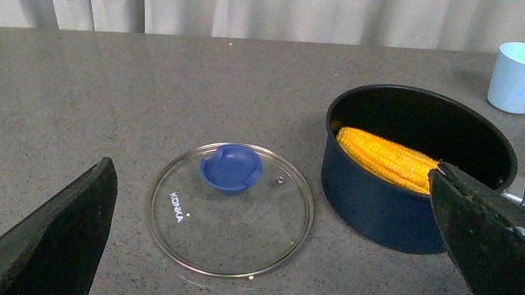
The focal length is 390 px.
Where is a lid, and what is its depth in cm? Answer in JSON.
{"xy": [224, 227], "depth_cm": 37.6}
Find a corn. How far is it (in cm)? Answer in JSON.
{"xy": [401, 165], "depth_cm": 35.2}
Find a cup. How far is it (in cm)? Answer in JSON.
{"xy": [518, 86], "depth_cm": 53.4}
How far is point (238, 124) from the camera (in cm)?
51.8
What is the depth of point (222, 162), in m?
0.385
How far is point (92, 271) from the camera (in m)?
0.089
